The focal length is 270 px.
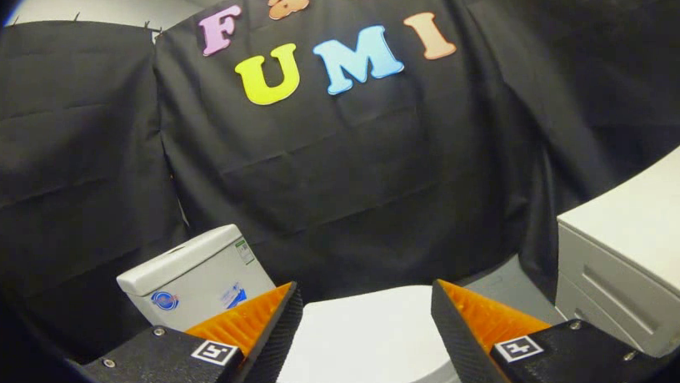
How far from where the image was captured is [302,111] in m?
1.135

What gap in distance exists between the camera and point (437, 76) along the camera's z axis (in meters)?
1.033

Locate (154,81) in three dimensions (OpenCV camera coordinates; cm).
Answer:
(-109.3, -68.1, 117.7)

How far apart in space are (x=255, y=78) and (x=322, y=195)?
2.353 ft

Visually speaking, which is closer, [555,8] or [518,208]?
[555,8]

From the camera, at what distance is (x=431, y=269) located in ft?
3.649

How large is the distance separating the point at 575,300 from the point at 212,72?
1.672 meters

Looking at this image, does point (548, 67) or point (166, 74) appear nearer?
point (548, 67)

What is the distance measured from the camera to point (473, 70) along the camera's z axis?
100.6 cm

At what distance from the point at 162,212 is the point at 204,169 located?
1.042ft

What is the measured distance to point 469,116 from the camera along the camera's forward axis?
1024 mm

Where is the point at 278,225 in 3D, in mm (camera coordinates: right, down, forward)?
(-276, 177, 1200)

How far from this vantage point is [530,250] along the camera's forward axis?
0.906 meters

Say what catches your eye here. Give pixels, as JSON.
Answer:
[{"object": "white cabinet", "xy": [654, 253]}]

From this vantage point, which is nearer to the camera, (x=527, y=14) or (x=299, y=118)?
(x=527, y=14)

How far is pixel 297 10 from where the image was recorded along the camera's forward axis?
1135 millimetres

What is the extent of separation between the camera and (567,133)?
69.2cm

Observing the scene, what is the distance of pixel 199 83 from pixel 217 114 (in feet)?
0.857
